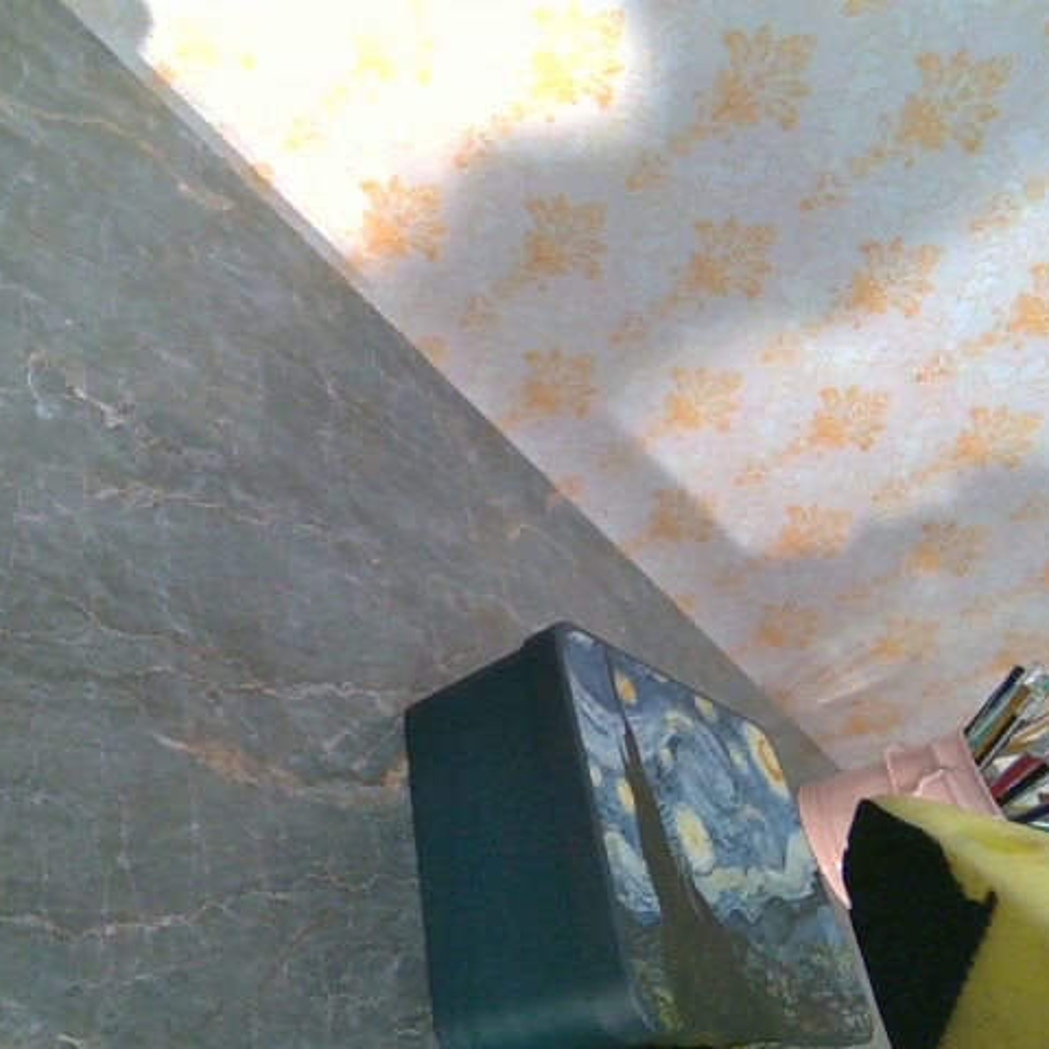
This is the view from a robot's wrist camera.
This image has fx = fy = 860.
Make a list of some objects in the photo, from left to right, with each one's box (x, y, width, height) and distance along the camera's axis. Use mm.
1. dark green box: [406, 625, 466, 424], 254 mm
2. pink pencil cup: [798, 730, 203, 175], 538 mm

